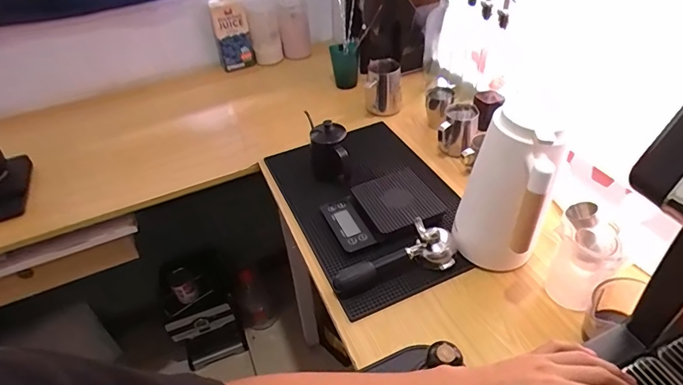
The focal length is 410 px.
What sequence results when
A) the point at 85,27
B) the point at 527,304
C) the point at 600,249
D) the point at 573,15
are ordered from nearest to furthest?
1. the point at 600,249
2. the point at 527,304
3. the point at 573,15
4. the point at 85,27

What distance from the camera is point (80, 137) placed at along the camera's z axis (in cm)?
117.1

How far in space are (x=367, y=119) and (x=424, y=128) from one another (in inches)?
5.52

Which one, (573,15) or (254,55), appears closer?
(573,15)

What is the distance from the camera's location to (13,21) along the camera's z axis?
1.165 meters

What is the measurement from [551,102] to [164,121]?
0.937 metres

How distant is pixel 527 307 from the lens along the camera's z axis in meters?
0.605

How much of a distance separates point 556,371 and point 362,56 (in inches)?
35.87

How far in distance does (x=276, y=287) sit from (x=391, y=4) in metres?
1.064

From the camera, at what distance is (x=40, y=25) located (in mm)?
1159

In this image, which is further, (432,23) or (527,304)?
(432,23)

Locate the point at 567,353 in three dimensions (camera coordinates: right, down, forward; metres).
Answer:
(0.221, 0.157, 0.403)

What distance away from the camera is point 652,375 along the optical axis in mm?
402

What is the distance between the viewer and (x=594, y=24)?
82.2 cm

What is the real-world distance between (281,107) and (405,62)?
349mm

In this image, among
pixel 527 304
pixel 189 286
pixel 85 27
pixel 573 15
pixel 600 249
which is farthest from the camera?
pixel 189 286

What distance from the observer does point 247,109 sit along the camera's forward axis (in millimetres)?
1135

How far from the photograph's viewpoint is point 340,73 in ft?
3.701

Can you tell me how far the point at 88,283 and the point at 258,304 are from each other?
58.0 centimetres

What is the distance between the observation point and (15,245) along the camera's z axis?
0.827 m

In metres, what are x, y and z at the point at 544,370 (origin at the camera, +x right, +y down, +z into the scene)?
(0.190, 0.166, 0.386)

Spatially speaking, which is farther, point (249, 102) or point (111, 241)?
point (249, 102)

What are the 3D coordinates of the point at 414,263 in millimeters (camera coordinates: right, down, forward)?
(115, 113, 654)
